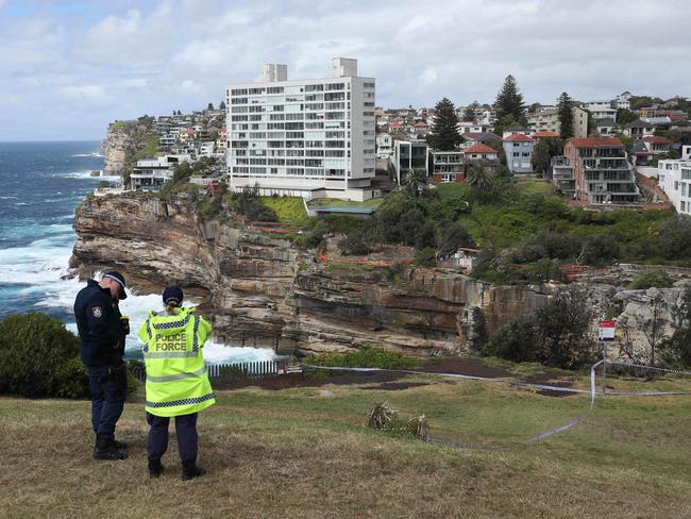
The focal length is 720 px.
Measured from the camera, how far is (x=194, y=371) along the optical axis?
861cm

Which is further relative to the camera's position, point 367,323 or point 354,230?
point 354,230

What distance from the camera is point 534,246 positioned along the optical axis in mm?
41219

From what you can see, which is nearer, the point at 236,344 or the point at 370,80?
the point at 236,344

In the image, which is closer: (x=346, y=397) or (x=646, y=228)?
(x=346, y=397)

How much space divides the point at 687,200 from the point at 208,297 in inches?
1383

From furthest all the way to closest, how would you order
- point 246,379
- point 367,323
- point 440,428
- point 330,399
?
point 367,323
point 246,379
point 330,399
point 440,428

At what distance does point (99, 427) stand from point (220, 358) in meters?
35.1

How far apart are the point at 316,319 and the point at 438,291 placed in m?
8.05

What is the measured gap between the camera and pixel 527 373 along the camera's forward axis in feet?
82.4

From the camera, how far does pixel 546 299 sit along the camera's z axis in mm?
35906

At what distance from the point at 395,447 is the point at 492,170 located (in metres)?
56.9

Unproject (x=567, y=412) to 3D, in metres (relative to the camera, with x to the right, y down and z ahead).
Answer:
(5.76, 3.97, 18.80)

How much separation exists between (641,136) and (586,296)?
155 ft

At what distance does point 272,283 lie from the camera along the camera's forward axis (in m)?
48.4

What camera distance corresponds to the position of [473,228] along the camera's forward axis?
5056cm

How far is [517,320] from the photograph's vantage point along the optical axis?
3403cm

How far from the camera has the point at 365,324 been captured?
138 feet

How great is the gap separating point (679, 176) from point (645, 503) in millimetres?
44112

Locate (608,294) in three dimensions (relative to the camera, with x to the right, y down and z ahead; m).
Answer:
(12.37, 1.62, 33.97)

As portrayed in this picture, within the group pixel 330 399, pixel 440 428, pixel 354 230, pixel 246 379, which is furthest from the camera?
pixel 354 230

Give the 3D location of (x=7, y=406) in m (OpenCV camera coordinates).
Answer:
(-6.71, 2.93, 14.38)

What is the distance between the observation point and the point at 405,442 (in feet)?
37.5
